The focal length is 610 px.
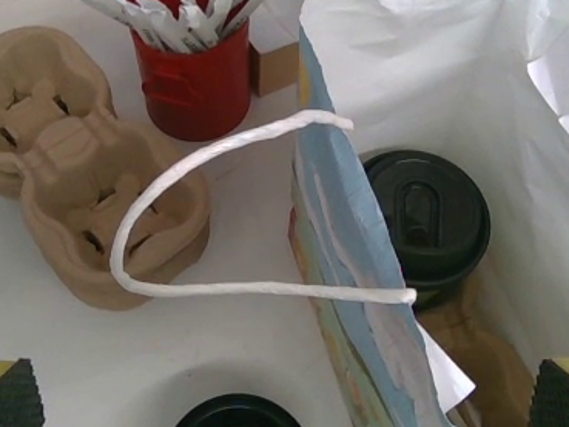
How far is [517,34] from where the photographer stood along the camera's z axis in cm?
29.3

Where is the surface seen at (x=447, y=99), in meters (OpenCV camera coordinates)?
(0.098, -0.069, 0.361)

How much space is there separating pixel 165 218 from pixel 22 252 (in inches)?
4.97

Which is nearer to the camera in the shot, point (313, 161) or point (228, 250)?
point (313, 161)

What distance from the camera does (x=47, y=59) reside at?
1.449ft

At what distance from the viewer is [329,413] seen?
423mm

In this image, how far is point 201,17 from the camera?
33.7 cm

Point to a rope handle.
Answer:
(241, 290)

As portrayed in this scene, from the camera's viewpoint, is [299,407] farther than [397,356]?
Yes

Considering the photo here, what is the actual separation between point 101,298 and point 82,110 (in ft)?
0.481

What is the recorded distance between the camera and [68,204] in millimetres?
408

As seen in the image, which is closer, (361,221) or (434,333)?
(361,221)

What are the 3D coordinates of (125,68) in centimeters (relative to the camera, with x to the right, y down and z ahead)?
(-14.4, -13.2, 54.0)

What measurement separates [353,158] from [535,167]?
15.2cm

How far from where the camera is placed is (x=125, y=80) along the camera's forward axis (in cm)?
53.4

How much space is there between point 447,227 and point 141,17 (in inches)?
8.27

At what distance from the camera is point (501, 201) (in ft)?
1.190

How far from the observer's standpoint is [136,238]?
16.24 inches
